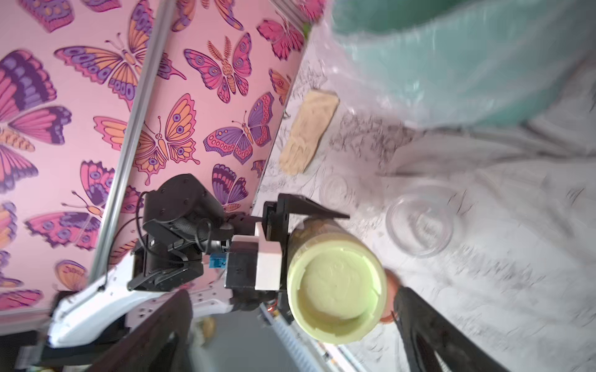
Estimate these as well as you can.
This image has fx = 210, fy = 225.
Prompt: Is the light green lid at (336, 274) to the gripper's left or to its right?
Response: Right

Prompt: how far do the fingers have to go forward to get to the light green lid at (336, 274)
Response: ~5.3 cm

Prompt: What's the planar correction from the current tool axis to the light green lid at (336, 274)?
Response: Right by 3.2 cm, then down by 4.4 cm

